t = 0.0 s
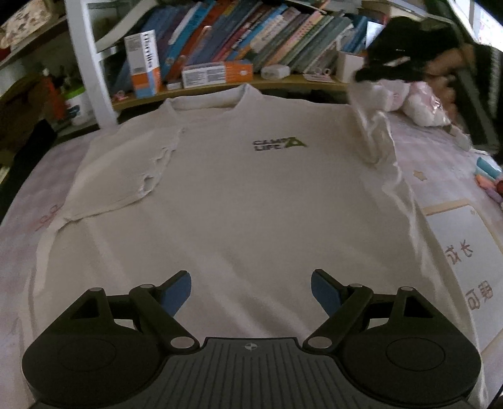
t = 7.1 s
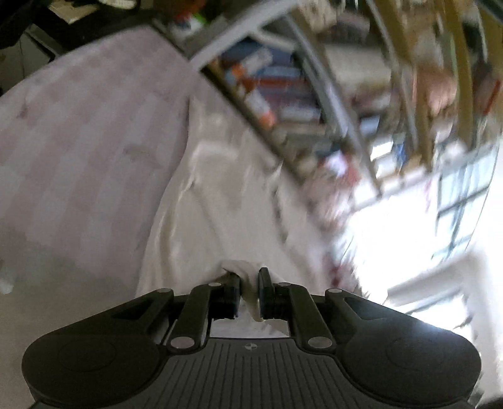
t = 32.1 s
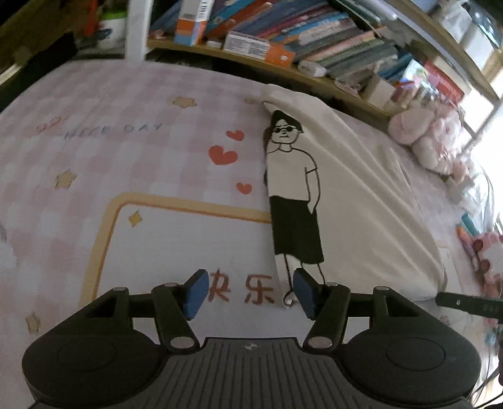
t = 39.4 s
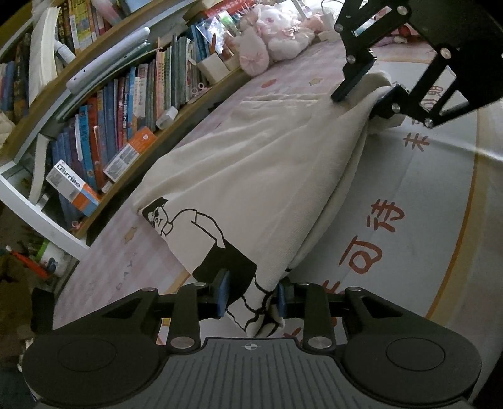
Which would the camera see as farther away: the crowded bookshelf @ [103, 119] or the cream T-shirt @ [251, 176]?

The crowded bookshelf.

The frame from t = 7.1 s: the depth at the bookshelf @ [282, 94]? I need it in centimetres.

70.9 centimetres.

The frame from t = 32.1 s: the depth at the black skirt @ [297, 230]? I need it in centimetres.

22.0 centimetres.

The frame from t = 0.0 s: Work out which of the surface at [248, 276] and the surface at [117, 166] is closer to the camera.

The surface at [248, 276].

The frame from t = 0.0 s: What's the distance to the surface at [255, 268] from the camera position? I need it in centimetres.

20.8 centimetres.

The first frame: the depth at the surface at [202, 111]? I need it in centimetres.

41.1 centimetres.

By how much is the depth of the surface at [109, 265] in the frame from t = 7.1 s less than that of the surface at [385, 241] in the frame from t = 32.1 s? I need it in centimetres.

4.9 centimetres.

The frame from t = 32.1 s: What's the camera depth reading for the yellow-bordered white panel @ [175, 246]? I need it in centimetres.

18.4 centimetres.

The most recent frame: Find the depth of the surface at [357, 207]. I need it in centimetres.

16.7 centimetres.

